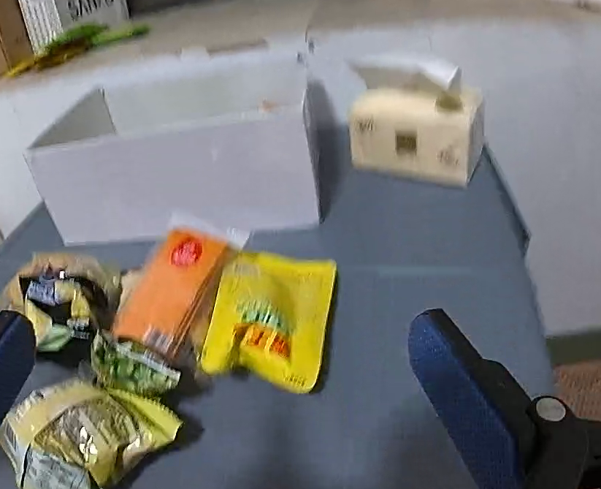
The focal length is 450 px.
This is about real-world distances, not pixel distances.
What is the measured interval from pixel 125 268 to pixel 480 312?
317mm

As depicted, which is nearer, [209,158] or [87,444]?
[87,444]

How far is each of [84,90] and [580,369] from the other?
1.13 metres

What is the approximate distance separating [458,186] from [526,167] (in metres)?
0.24

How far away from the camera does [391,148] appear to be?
45.2cm

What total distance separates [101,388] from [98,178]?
22.3 centimetres

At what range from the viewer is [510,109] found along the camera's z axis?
55.3 cm

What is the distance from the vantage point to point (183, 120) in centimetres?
56.4

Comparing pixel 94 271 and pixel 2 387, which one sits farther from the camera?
pixel 94 271

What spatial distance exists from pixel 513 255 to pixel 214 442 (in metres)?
0.28

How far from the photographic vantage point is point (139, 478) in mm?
242

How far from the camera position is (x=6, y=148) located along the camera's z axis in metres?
0.72

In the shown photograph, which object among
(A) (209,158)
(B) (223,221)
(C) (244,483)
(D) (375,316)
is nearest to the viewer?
(C) (244,483)

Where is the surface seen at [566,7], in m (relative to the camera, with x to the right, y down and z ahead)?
(0.429, -0.333, 0.532)

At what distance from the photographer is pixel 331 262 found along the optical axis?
36.1cm

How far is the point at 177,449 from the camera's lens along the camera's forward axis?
0.26 meters

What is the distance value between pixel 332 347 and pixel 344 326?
0.070ft

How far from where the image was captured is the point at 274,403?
0.930 feet

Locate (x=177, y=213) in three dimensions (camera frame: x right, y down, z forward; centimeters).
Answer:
(-11.8, -2.9, 41.8)

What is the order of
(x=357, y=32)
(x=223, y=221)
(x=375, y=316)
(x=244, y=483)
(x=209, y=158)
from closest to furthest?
(x=244, y=483), (x=375, y=316), (x=209, y=158), (x=223, y=221), (x=357, y=32)

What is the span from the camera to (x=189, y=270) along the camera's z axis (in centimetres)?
33.0

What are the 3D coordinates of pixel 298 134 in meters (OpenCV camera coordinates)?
(-0.001, -0.090, 0.365)
